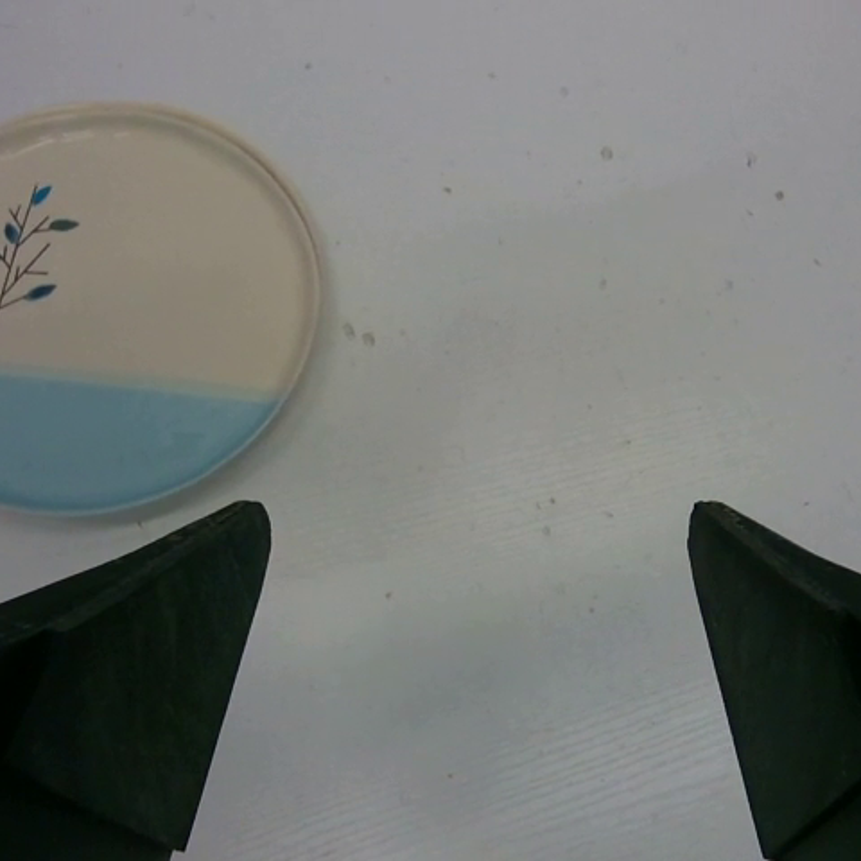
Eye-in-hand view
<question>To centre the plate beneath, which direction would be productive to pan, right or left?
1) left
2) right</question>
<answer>1</answer>
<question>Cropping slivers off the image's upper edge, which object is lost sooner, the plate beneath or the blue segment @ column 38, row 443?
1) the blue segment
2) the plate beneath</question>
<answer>2</answer>
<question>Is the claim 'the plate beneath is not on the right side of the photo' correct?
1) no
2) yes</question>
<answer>2</answer>
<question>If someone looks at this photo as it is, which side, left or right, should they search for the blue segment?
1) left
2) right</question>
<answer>1</answer>
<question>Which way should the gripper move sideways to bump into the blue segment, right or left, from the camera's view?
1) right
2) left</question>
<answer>2</answer>
